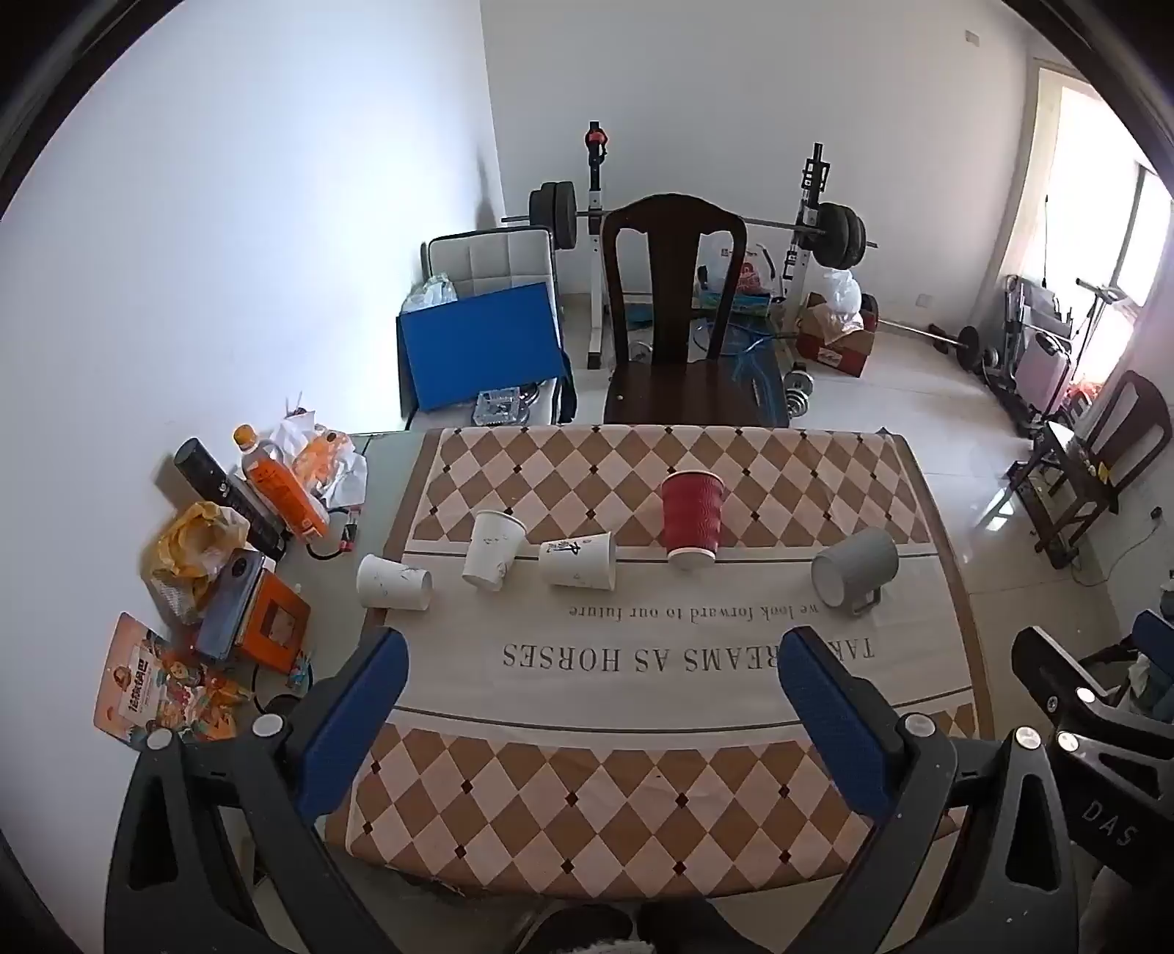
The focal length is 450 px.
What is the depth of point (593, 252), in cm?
195.7
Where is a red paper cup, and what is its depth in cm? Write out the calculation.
Location: (690, 494)
Endpoints: (693, 470), (693, 569)
Span in the image = 569 − 470 = 99 px
True span ≈ 12.8 cm
Depth = focal length × true span / span in the image = 450 × 12.8 / 99 = 58.2 cm
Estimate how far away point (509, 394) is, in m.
1.244
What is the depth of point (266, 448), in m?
0.508
